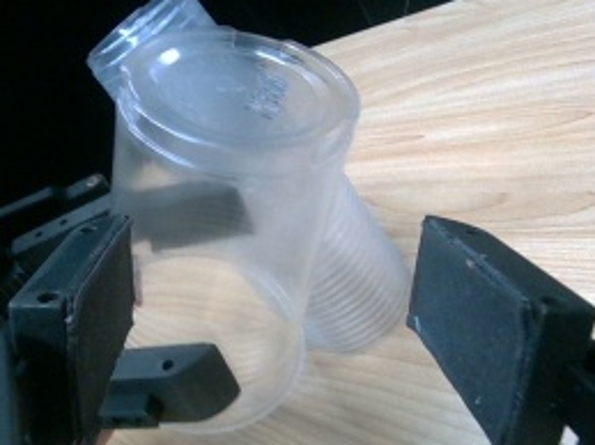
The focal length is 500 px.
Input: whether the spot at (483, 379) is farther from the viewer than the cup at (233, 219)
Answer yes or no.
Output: no
